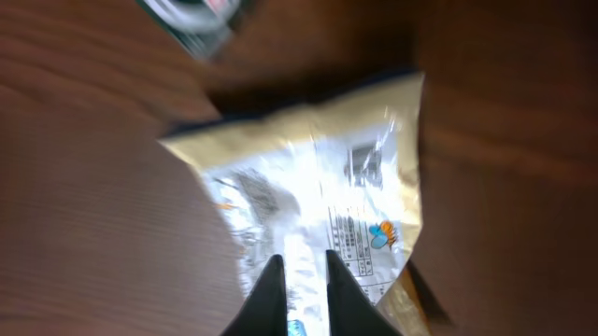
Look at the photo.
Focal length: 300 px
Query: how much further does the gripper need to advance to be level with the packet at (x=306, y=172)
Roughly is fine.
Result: 4 inches
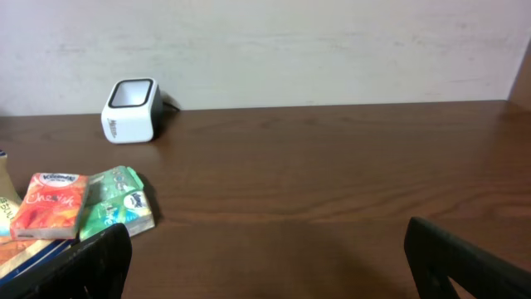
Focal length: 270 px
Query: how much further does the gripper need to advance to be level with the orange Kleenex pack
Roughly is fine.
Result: 5 inches
